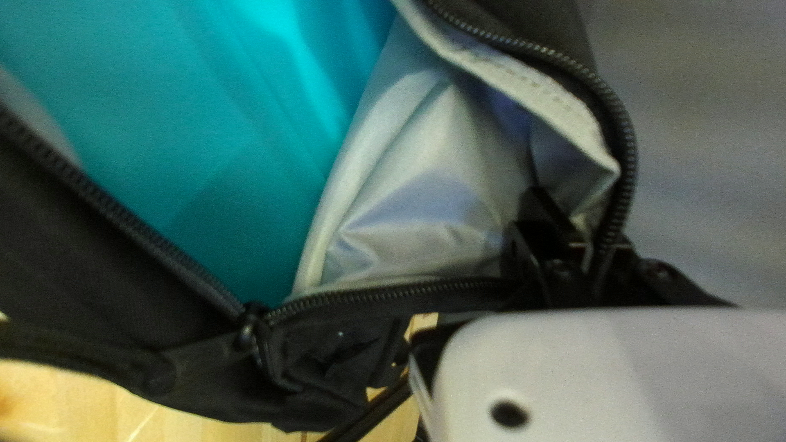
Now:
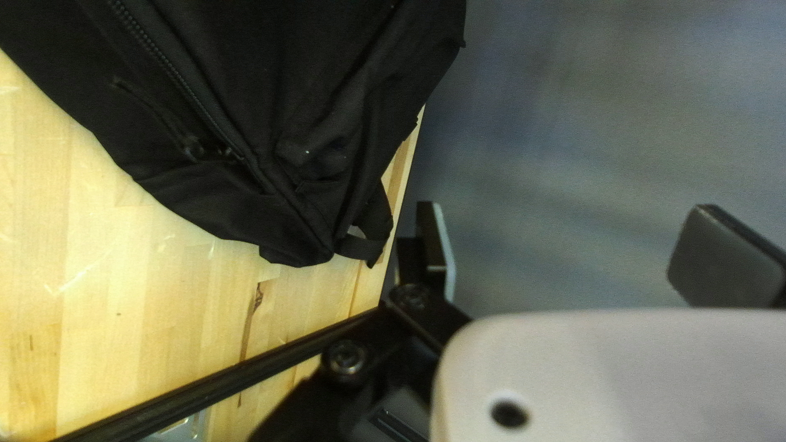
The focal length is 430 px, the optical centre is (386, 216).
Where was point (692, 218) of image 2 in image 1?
moved
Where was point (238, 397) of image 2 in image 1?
out of view
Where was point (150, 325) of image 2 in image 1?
out of view
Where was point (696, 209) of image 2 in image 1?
moved
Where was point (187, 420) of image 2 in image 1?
out of view
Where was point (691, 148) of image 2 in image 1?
[773, 168]
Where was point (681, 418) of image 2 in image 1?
on the gripper
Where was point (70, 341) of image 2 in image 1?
out of view
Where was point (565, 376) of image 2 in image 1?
on the gripper
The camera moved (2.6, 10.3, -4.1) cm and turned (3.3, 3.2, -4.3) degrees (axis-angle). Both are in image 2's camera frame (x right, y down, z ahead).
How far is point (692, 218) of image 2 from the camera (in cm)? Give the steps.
Match in image 1: it moved, so can't triangulate
Depth by eye ≈ 14.2 cm
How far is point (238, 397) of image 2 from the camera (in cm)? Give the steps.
Match in image 1: out of view, so can't triangulate
Depth by eye ≈ 47.1 cm
